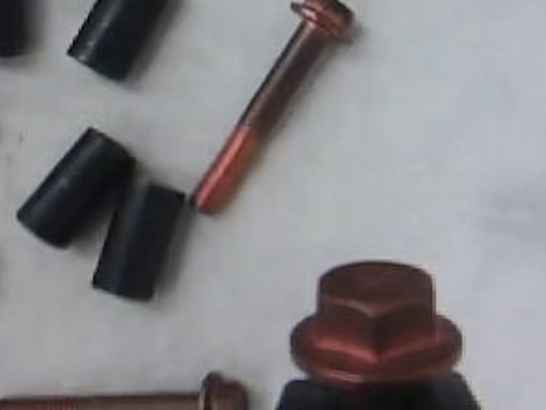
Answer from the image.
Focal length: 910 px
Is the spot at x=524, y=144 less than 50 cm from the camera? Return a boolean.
True
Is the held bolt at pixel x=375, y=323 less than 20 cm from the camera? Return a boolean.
True
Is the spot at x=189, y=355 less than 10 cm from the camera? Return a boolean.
False
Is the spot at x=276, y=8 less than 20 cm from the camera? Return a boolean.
False
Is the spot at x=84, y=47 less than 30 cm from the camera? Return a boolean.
True
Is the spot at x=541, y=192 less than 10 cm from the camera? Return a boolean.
False
